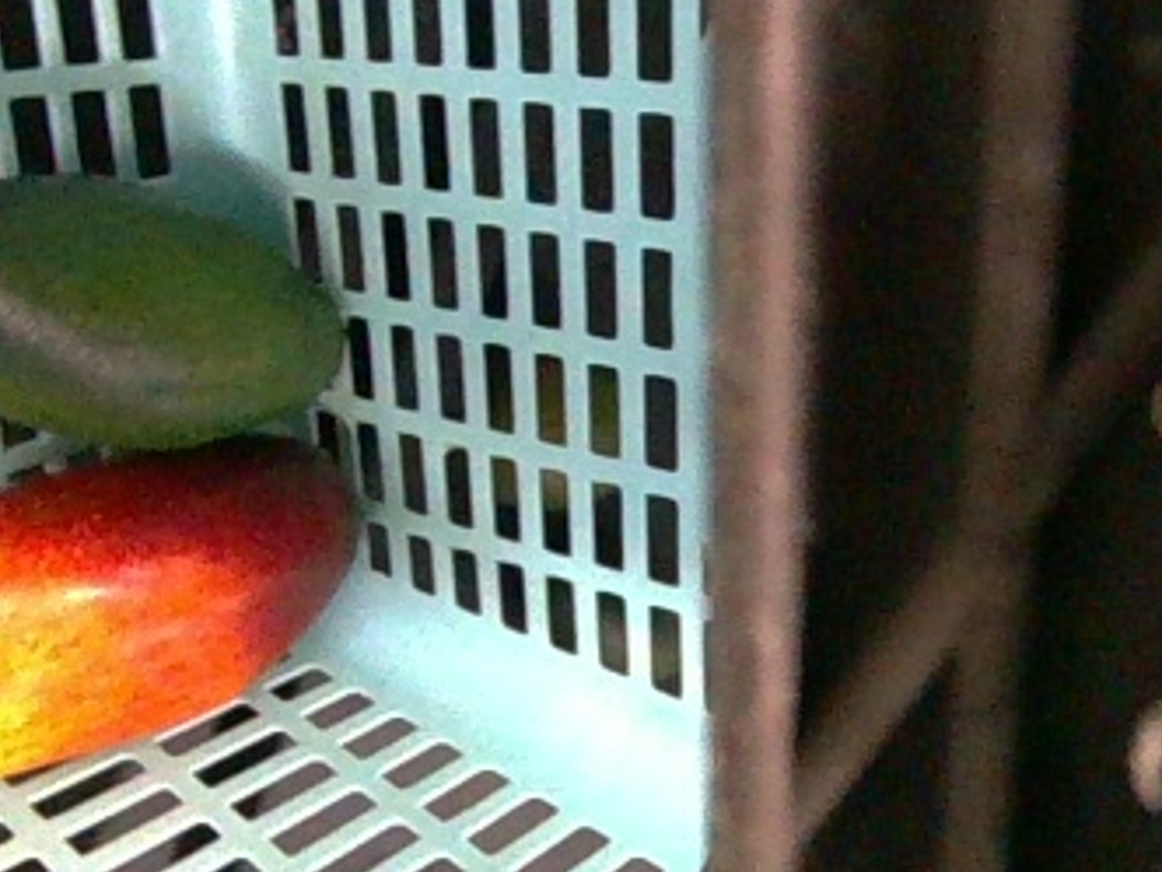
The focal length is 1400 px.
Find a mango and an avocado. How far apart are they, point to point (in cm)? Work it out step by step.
Mango: pixel (71, 611), depth ≈ 26.3 cm
Avocado: pixel (120, 316), depth ≈ 26.2 cm
Gap in the image plane ≈ 5.6 cm
Depth gap = 26.3 − 26.2 = 0.1 cm
Distance = √(gap in the image plane² + depth gap²) = √(5.6² + 0.1²) = 5.6 cm
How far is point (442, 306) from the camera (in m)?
0.303
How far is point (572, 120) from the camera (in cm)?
27.0
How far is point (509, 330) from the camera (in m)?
0.294
